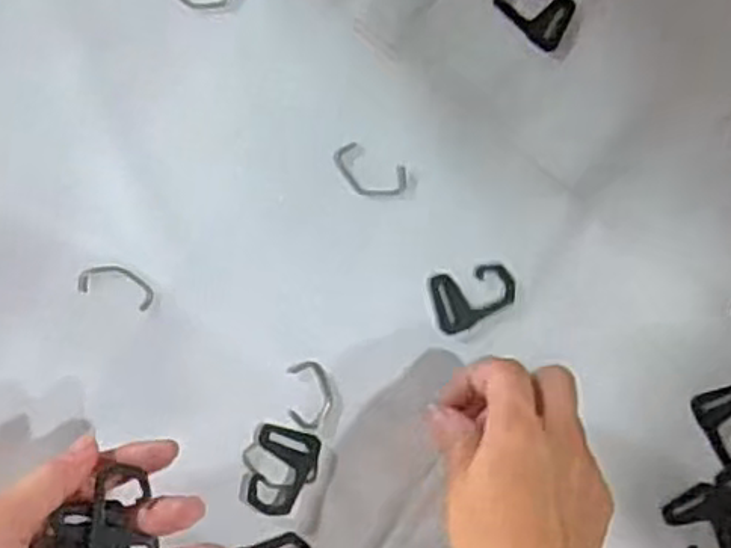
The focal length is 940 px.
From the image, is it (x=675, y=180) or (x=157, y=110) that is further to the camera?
(x=675, y=180)

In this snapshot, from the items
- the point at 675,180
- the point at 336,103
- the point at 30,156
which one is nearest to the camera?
the point at 30,156

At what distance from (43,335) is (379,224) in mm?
174

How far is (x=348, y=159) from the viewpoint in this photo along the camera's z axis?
47.6cm

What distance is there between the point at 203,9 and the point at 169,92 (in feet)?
0.148

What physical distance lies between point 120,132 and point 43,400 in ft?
0.437

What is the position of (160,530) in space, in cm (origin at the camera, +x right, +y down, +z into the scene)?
(-8.6, 10.8, 38.1)

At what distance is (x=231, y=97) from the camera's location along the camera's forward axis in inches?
18.20

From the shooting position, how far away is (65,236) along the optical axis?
42.6cm

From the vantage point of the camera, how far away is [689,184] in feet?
1.732

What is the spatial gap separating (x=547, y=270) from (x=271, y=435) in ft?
0.540

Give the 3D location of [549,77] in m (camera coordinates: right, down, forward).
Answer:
(0.088, -0.098, 0.512)

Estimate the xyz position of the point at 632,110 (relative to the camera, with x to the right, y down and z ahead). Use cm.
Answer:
(13.1, -8.1, 52.3)

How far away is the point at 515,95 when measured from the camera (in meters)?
0.506

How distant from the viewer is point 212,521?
1.411 ft

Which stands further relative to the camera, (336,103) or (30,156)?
(336,103)

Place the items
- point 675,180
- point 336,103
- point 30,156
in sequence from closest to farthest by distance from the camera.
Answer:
point 30,156, point 336,103, point 675,180

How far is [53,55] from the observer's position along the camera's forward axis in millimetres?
434

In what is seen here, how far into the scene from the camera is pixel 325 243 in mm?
468

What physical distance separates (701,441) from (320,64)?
273mm

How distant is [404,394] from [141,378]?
129mm

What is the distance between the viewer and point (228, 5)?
0.469m
